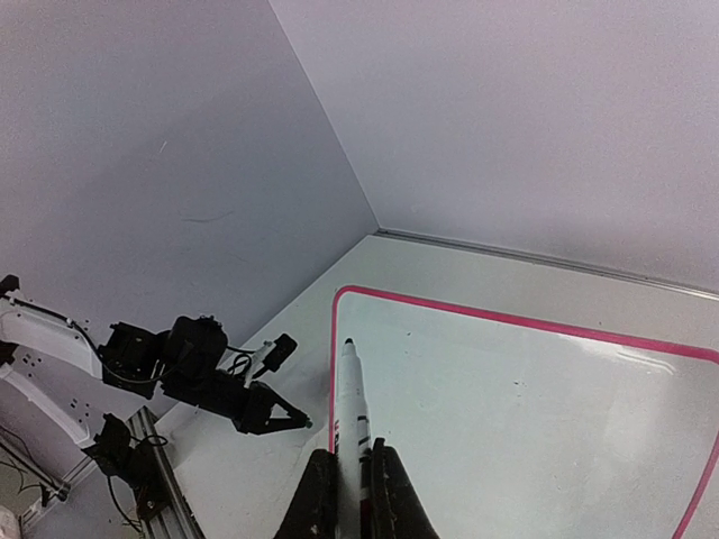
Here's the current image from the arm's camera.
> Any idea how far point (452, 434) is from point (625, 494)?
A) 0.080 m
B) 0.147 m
B) 0.147 m
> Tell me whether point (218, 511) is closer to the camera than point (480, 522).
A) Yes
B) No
B) No
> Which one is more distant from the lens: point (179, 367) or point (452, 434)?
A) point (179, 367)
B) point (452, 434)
A) point (179, 367)
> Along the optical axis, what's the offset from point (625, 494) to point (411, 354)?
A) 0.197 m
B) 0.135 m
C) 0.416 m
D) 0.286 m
B) 0.135 m
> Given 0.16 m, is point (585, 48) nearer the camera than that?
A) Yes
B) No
B) No
